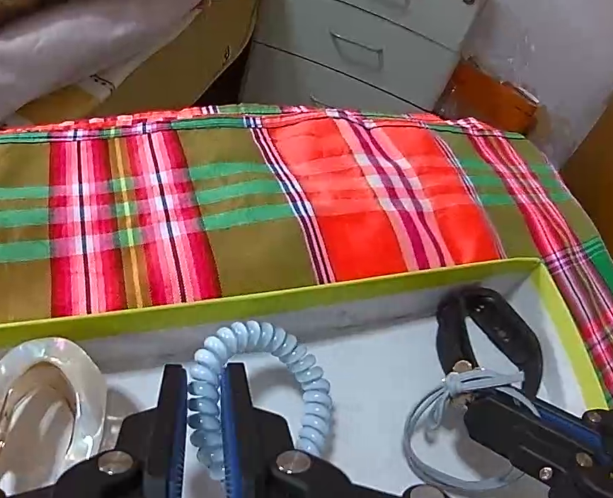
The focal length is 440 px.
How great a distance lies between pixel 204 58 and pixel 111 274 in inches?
23.68

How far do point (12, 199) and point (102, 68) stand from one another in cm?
32.2

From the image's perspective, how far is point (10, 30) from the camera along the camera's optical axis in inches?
11.07

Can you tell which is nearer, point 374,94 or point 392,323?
point 392,323

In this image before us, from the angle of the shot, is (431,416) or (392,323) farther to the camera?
(392,323)

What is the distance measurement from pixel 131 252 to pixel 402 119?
0.21 m

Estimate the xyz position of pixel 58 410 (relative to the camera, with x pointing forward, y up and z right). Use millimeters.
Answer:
(122, -56, -81)

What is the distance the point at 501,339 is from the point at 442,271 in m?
0.06

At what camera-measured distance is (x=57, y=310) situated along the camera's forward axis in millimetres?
145

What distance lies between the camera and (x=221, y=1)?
0.64 metres

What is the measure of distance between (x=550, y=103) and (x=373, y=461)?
1357mm

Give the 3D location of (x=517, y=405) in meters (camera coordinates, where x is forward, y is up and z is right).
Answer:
(0.134, -0.052, 0.077)

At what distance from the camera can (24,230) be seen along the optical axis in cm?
15.4

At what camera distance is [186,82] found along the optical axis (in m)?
0.63

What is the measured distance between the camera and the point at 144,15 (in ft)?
1.37

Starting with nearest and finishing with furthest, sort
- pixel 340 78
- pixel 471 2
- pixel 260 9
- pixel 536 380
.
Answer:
pixel 536 380
pixel 471 2
pixel 260 9
pixel 340 78

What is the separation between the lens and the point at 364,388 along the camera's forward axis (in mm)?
169

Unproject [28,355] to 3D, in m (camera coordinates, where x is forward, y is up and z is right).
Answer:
(0.103, -0.031, -0.078)

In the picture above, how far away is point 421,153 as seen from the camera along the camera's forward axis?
0.895 ft

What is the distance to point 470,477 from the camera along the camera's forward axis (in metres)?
0.16

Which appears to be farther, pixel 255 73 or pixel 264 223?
pixel 255 73

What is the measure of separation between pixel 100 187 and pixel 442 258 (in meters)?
0.18

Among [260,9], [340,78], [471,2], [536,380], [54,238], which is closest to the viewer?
[54,238]
